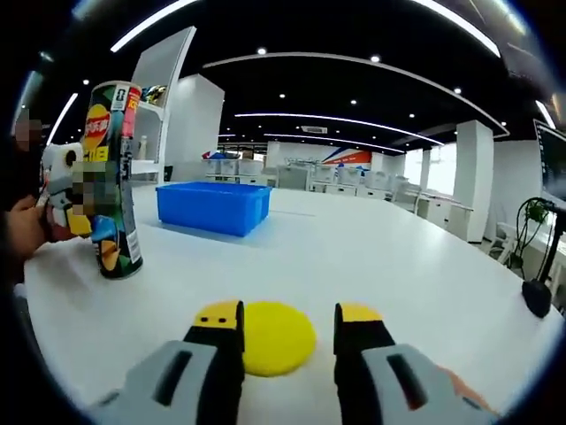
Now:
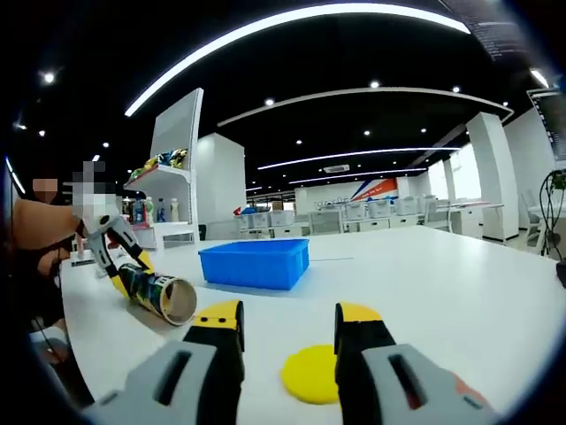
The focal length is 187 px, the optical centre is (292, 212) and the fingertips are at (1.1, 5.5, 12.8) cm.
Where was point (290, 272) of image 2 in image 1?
[247, 219]
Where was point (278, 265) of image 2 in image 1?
[235, 210]
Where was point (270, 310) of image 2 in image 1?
[221, 257]
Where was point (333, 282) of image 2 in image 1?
[291, 236]
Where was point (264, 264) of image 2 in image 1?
[222, 208]
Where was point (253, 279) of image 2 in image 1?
[208, 222]
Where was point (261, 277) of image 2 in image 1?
[216, 221]
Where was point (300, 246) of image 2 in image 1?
[261, 193]
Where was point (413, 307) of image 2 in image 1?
[375, 279]
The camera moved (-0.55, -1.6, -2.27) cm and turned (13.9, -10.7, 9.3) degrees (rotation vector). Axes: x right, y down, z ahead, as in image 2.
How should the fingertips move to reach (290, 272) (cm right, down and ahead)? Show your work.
Same point in image 1: (247, 219)
Lens distortion: small
Without the rotation = (247, 219) rotated by (-13.9, 10.7, -9.3) degrees = (287, 269)
Parallax in x = 287 - 290 = -3 px, too small to triangulate
Estimated depth ~ 32.4 cm
Right of the camera ~ -0.3 cm
Down from the camera ~ 10.7 cm
Offset = (right, down, depth) - fingertips = (-0.3, 10.7, 32.4) - (1.1, 5.5, 12.8) = (-1.4, 5.2, 19.6) cm
Between the fingers? no
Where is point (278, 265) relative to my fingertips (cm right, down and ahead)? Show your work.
Same point in image 1: (235, 210)
Lens distortion: small
Without the rotation = (235, 210) rotated by (-13.9, 10.7, -9.3) degrees = (274, 262)
Parallax in x = 274 - 278 = -4 px, too small to triangulate
Estimated depth ~ 32.7 cm
Right of the camera ~ -2.6 cm
Down from the camera ~ 9.4 cm
Offset = (right, down, depth) - fingertips = (-2.6, 9.4, 32.7) - (1.1, 5.5, 12.8) = (-3.7, 3.9, 19.9) cm
Between the fingers? no
